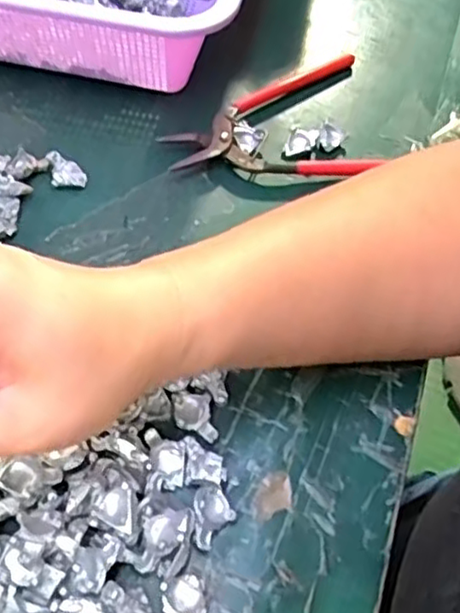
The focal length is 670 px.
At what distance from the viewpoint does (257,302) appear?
25.0 centimetres

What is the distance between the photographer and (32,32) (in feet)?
1.25

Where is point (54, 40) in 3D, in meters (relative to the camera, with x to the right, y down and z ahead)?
(-0.105, -0.159, 0.380)

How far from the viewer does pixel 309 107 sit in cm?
40.6

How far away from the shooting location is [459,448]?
58.6cm

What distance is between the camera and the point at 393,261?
27.7 centimetres

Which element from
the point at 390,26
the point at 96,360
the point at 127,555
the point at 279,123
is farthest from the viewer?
the point at 390,26

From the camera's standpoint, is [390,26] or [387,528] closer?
[387,528]

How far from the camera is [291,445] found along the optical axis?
30.2cm

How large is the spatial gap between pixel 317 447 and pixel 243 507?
1.61 inches

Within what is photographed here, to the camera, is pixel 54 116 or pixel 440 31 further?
pixel 440 31

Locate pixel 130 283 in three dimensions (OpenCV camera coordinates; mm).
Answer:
(-34, -8, 228)

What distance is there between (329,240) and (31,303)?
0.13 metres

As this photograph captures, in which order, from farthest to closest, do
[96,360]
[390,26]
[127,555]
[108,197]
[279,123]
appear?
[390,26] > [279,123] > [108,197] > [127,555] > [96,360]

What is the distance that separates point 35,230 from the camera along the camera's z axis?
0.34 meters

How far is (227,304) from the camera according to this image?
0.24 meters

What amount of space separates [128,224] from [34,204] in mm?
52

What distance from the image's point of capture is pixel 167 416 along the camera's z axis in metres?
0.30

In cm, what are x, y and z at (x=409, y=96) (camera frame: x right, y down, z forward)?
(11.4, -13.3, 42.4)

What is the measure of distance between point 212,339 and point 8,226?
15.5 centimetres

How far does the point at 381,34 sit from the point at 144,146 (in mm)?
198

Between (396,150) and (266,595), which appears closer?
(266,595)

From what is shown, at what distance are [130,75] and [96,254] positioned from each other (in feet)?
0.40
